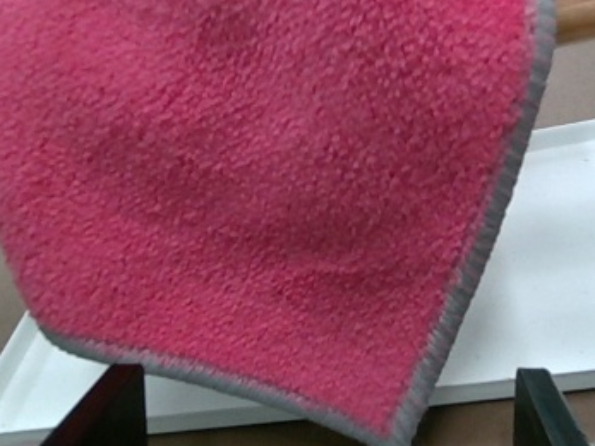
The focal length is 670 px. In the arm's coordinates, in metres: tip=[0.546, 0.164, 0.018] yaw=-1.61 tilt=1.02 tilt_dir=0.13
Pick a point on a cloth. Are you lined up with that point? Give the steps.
Cloth: pixel (258, 55)
Going straight down, the gripper lands at: (330, 384)
Gap right in the picture ≈ 0.009 m (as if seen from straight overhead; perspective puts the point's pixel left of the landing spot)
Gap up in the picture ≈ 0.023 m
Picture right, in the arm's axes = (cos(yaw), sin(yaw)) = (cos(-1.61), sin(-1.61)) = (-0.039, -0.999)
Picture up, in the arm's axes = (-sin(yaw), cos(yaw)) = (0.999, -0.039)
Move = gap right × picture right + gap up × picture up = 0.009 × (-0.039, -0.999) + 0.023 × (0.999, -0.039) = (0.023, -0.010) m
New position = tip + move = (0.546, 0.164) + (0.023, -0.010) = (0.569, 0.154) m
Distance to move = √(0.023² + (-0.010)²) = 0.025 m
Lined up (within 0.02 m)? 0.025 ≥ 0.02, so no
